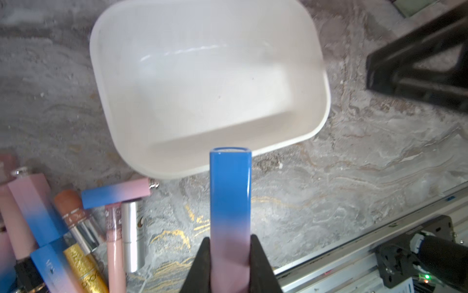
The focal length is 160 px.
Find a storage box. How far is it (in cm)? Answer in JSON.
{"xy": [210, 96], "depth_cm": 22.8}
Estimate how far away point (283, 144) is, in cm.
18.2
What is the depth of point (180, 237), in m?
0.217
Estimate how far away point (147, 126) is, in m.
0.211
